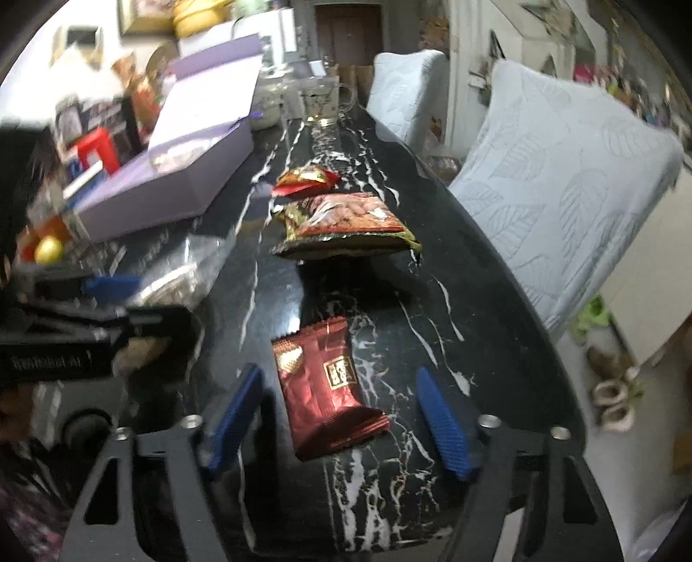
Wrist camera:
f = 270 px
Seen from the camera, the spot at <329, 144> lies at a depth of 37.0 centimetres.
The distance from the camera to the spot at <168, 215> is 24.8 centimetres.
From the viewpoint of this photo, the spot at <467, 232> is 20.2 centimetres away.
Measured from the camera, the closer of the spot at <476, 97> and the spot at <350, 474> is the spot at <350, 474>.
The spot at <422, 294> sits 16.0 centimetres from the camera.
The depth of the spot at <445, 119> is 162.4 centimetres.
